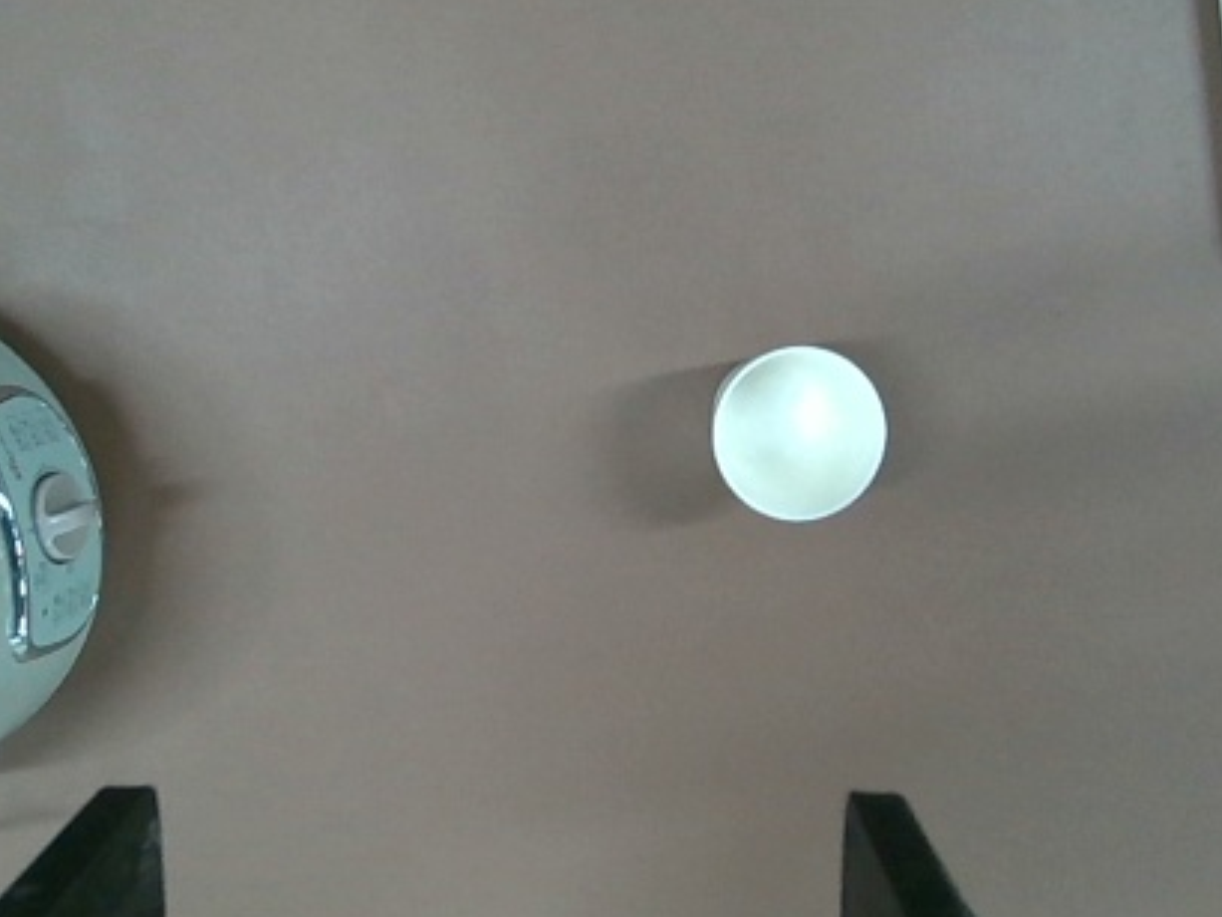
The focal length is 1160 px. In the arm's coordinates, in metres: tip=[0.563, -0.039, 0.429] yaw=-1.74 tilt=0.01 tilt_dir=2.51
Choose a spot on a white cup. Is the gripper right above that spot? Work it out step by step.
White cup: at (799, 431)
Going straight down, the gripper lands at: (559, 454)
Offset right in the picture ≈ 0.110 m
Offset up in the picture ≈ 0.018 m
Picture right, in the arm's axes = (cos(yaw), sin(yaw)) = (cos(-1.74), sin(-1.74)) = (-0.168, -0.986)
Picture up, in the arm's axes = (-sin(yaw), cos(yaw)) = (0.986, -0.168)
Move = offset right × picture right + offset up × picture up = 0.110 × (-0.168, -0.986) + 0.018 × (0.986, -0.168) = (-0.001, -0.111) m
Target = tip + move = (0.563, -0.039) + (-0.001, -0.111) = (0.562, -0.150) m
Distance to move = √((-0.001)² + (-0.111)²) = 0.111 m
Lined up (within 0.02 m)? 0.111 ≥ 0.02, so no
